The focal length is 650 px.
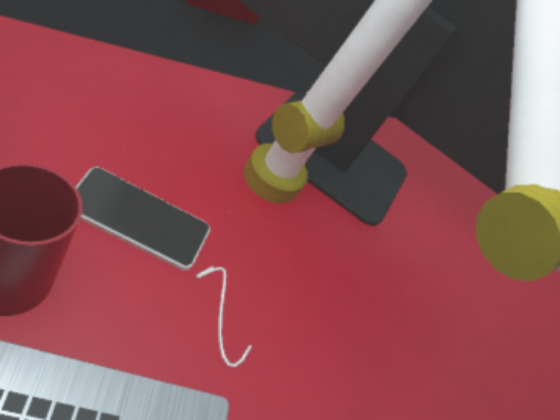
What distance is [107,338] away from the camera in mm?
649

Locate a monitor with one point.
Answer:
(455, 61)

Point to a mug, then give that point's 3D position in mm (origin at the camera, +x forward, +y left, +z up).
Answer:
[20,214], at (637, 239, -2)

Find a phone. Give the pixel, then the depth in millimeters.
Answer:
(141, 219), 737 millimeters

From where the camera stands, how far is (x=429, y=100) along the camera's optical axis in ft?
2.75

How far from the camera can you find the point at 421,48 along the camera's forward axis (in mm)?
774

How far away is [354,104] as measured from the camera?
86.2 cm

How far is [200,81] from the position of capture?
0.94 metres

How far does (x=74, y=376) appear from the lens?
0.60 meters
